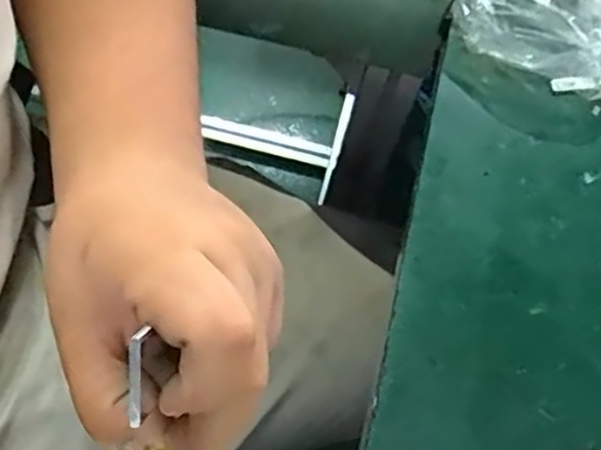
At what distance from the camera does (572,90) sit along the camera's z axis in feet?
1.30

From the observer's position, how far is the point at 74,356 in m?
0.22

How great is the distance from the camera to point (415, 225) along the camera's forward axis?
1.126 ft

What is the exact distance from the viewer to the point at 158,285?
7.38 inches

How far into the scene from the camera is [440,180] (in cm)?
35.7

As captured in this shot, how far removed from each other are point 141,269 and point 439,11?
11.32 inches

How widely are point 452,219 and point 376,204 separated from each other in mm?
236

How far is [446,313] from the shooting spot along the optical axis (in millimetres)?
325

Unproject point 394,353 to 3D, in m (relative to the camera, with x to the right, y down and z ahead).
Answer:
(0.041, 0.059, 0.310)

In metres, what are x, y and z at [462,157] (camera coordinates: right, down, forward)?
(0.082, -0.034, 0.367)

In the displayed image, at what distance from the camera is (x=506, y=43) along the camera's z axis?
396 mm

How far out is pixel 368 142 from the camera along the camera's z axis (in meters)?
0.57

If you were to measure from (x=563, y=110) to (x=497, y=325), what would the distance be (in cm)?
13.9

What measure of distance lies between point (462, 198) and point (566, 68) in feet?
0.33

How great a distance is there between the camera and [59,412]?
281mm

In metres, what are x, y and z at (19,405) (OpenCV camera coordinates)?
(-0.120, 0.077, 0.270)
